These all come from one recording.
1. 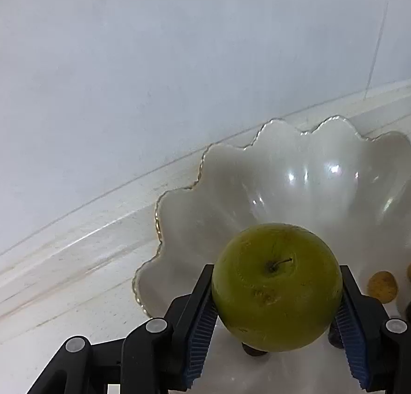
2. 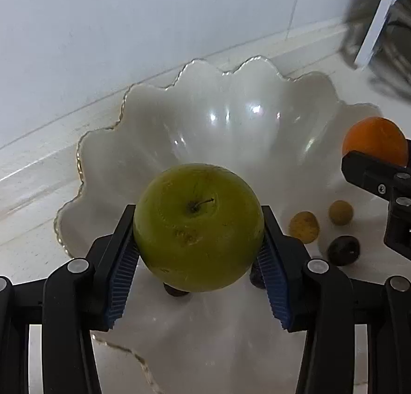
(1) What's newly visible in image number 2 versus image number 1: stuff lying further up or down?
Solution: down
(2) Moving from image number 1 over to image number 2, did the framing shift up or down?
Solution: down
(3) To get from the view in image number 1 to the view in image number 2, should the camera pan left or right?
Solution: right
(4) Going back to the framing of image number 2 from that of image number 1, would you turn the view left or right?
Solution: right
